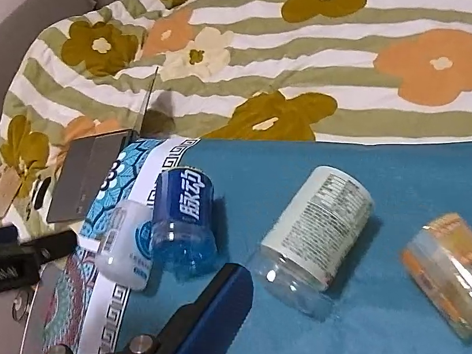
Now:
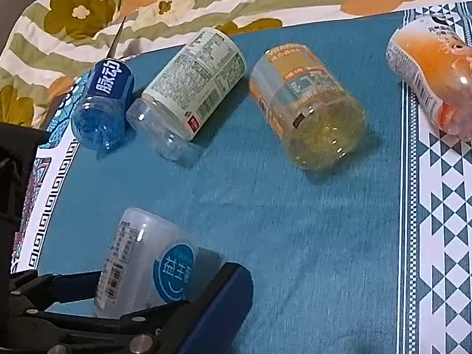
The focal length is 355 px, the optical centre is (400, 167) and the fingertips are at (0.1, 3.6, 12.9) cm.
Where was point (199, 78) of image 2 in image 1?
[338, 235]
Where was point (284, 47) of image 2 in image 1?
[446, 220]
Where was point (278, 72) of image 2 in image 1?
[449, 254]
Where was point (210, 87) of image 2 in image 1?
[347, 243]
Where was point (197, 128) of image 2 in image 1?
[331, 281]
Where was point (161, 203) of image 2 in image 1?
[292, 352]
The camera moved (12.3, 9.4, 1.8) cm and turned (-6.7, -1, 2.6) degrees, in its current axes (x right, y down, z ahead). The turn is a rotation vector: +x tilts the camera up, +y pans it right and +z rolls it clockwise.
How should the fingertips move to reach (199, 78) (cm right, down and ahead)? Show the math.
Same point in image 1: (338, 235)
Lens distortion: too large to triangulate
Depth ≈ 24.9 cm
Right of the camera ≈ -16.4 cm
Down from the camera ≈ -7.2 cm
Offset = (right, down, depth) - fingertips = (-16.4, -7.2, 24.9) - (0.1, 3.6, 12.9) = (-16.5, -10.8, 12.0) cm
Is that point where the fingertips would close? no
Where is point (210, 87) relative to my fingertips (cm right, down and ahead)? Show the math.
Same point in image 1: (347, 243)
Lens distortion: too large to triangulate
Depth ≈ 25.9 cm
Right of the camera ≈ -15.8 cm
Down from the camera ≈ -6.6 cm
Offset = (right, down, depth) - fingertips = (-15.8, -6.6, 25.9) - (0.1, 3.6, 12.9) = (-15.9, -10.2, 13.0) cm
Is that point where the fingertips would close? no
